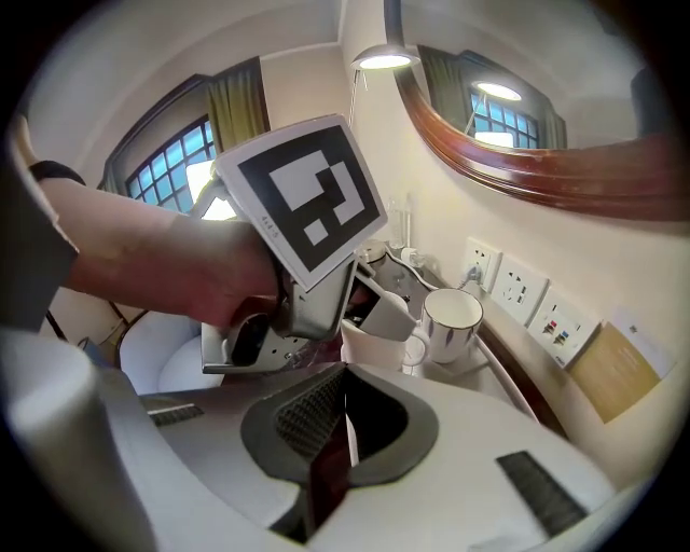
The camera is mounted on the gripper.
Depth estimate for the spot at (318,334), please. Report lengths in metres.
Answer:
0.104 metres
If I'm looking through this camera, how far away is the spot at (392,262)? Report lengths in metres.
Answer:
0.555 metres
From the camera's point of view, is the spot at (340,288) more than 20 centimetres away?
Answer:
nope
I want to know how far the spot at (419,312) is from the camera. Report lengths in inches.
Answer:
13.3 inches
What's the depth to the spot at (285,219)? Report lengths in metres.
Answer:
0.071 metres
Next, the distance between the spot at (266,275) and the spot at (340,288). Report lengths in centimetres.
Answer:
4.6 centimetres
